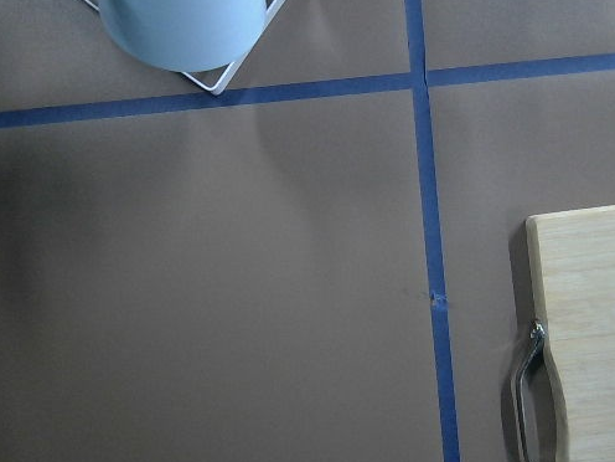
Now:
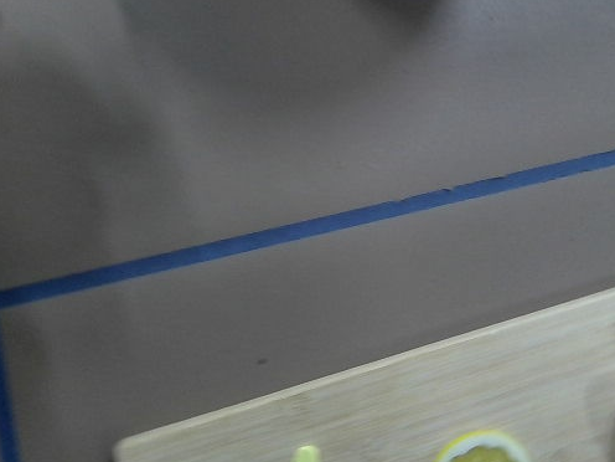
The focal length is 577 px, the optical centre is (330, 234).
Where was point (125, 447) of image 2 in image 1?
[543, 219]
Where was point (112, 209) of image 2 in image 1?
[537, 8]
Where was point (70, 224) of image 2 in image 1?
[498, 17]
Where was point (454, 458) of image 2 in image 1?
out of view
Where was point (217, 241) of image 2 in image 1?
out of view
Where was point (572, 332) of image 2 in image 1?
out of view
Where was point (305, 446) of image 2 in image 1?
out of view
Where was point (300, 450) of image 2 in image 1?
out of view
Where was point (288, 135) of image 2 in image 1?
out of view
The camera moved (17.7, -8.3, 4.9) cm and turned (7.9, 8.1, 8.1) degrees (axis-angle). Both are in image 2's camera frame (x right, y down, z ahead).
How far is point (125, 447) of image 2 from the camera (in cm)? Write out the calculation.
Same point in image 1: (543, 219)
Lens distortion: small
Without the rotation = (543, 219) rotated by (-7.9, -8.1, -8.1) degrees = (456, 274)
Shift in x = 456 - 125 = 331 px
Pixels from centre = 456 - 330 = 126 px
Depth = (focal length × move right - pixels from centre × move ahead) / shift = (577 × 17.7 - 126 × 4.9) / 331 = (10212.9 - 617.4) / 331 = 9595.5 / 331 = 29.0 cm
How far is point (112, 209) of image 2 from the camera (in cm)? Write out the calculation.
Same point in image 1: (537, 8)
Lens distortion: small
Without the rotation = (537, 8) rotated by (-7.9, -8.1, -8.1) degrees = (417, 83)
Shift in x = 417 - 112 = 305 px
Pixels from centre = 417 - 330 = 87 px
Depth = (focal length × move right - pixels from centre × move ahead) / shift = (577 × 17.7 - 87 × 4.9) / 305 = (10212.9 - 426.3) / 305 = 9786.6 / 305 = 32.1 cm
